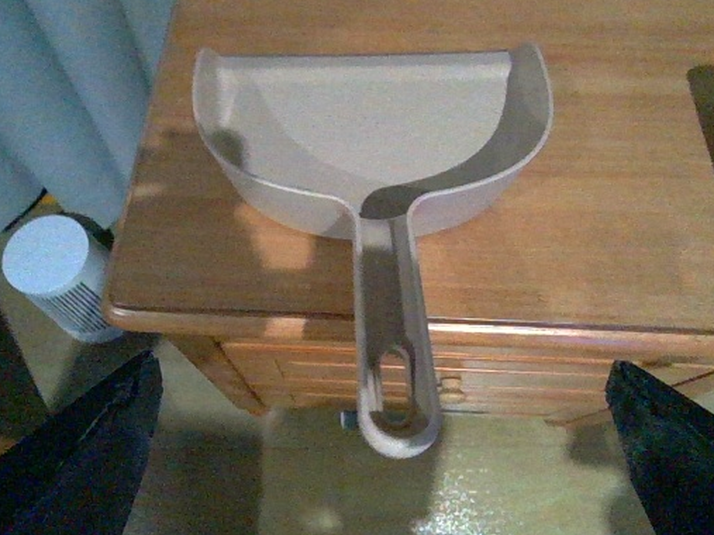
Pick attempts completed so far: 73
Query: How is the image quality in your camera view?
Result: Grainy and somewhat dim
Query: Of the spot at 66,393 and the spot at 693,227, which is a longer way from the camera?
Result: Probably the spot at 66,393.
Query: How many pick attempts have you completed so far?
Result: 73 pick attempts
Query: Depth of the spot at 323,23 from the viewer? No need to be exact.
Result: That's 424 millimeters.
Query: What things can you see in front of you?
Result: I see a grey dustpan on a wooden piece of furniture, a white cylindrical object, pale blue fabric and the floor.
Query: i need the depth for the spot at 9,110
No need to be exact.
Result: I'd say 581 millimeters.
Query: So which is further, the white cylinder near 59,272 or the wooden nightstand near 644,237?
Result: The white cylinder, I'd say.
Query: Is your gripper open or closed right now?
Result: Open
